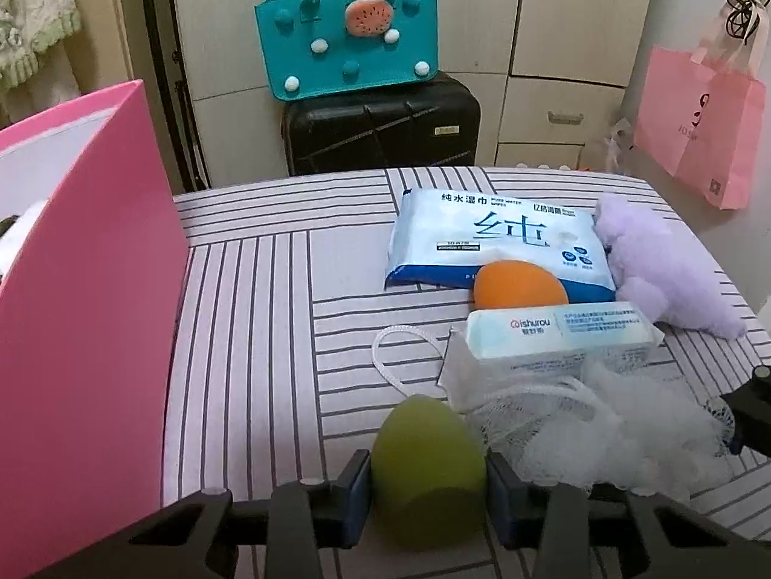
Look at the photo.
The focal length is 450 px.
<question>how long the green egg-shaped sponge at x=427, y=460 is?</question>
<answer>5.2cm.</answer>
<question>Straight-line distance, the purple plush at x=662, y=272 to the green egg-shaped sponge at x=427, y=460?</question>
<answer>15.5cm.</answer>
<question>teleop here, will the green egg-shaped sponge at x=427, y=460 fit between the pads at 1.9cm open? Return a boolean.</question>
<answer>False</answer>
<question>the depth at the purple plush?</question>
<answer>20.1cm.</answer>
